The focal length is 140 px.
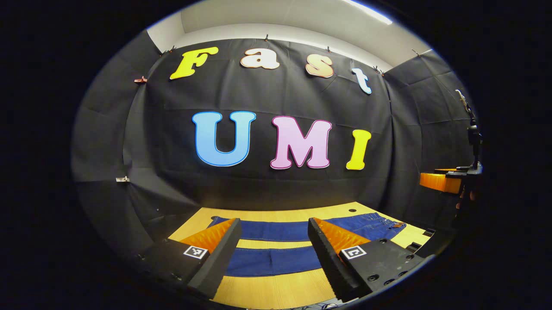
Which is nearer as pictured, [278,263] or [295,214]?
[278,263]

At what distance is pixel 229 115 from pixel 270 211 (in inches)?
25.60

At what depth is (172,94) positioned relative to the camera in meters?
0.520

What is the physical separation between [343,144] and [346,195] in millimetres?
393

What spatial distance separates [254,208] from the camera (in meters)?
0.751

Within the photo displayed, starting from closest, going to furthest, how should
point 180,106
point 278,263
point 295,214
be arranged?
1. point 278,263
2. point 180,106
3. point 295,214

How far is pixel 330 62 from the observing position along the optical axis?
2.268 feet

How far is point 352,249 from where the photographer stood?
0.065 meters

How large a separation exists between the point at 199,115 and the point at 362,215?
109.3 cm

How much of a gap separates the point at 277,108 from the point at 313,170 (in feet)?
1.368

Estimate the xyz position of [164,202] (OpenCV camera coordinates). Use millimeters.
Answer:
(-717, 319, 609)

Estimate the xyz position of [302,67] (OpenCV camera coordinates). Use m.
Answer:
(0.143, -0.620, 0.665)

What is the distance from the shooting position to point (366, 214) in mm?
663

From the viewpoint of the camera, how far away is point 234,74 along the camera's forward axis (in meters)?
0.597

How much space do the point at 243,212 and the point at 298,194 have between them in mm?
347

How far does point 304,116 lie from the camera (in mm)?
695

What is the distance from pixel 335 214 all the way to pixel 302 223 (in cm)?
22.6

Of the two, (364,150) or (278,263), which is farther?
(364,150)

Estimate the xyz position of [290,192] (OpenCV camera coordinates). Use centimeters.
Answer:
(6.5, 22.0, 75.7)

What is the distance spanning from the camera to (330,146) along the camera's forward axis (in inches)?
29.87

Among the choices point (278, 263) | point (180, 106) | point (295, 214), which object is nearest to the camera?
point (278, 263)

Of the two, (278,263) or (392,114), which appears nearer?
(278,263)

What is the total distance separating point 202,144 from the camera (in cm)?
60.8
